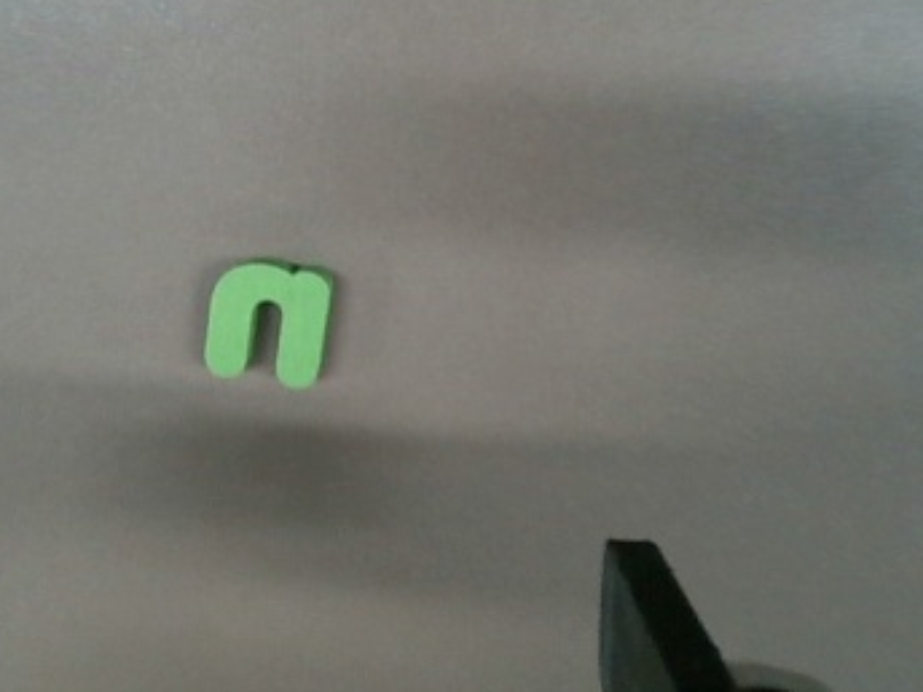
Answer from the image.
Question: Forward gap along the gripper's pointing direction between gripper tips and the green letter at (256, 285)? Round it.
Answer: 0.05 meters

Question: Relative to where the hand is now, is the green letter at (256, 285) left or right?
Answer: left

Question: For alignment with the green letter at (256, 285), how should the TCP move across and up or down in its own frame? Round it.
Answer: left 0.01 meters, then up 0.04 meters

